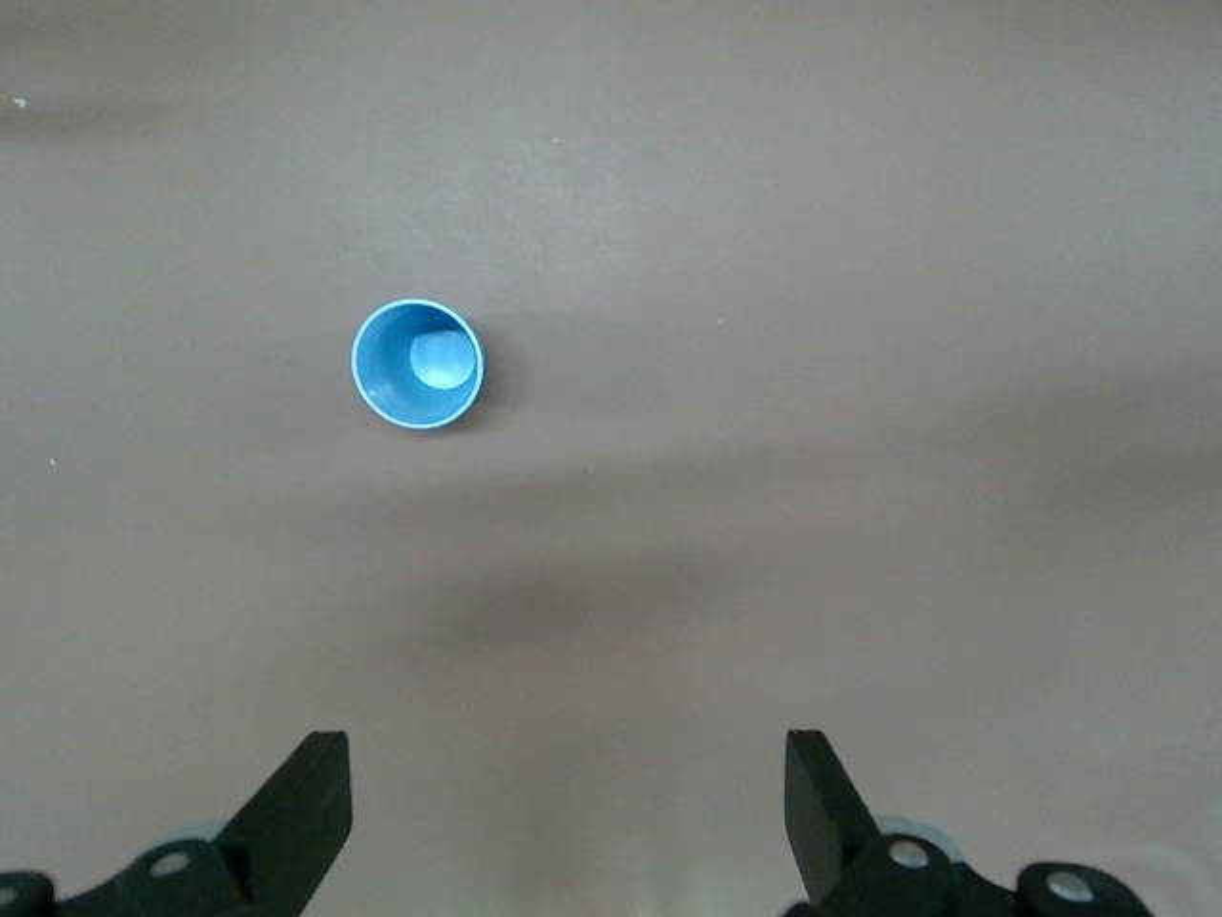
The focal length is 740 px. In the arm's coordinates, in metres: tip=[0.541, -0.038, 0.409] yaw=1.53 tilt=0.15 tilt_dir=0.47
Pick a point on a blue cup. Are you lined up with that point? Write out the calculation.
Blue cup: pixel (417, 365)
Spot straight below the gripper: (562, 430)
Gap right in the image ~ -0.105 m
Gap up in the image ~ 0.052 m
Image right, in the arm's axes = (cos(yaw), sin(yaw)) = (cos(1.53), sin(1.53)) = (0.041, 0.999)
Image up, in the arm's axes = (-sin(yaw), cos(yaw)) = (-0.999, 0.041)
Move = gap right * image right + gap up * image up = -0.105 * (0.041, 0.999) + 0.052 * (-0.999, 0.041) = (-0.056, -0.103) m
Goal = tip + move = (0.541, -0.038) + (-0.056, -0.103) = (0.485, -0.141) m
Distance to move = sqrt((-0.056)**2 + (-0.103)**2) = 0.117 m
Lined up (within 0.02 m)? 0.117 >= 0.02, so no
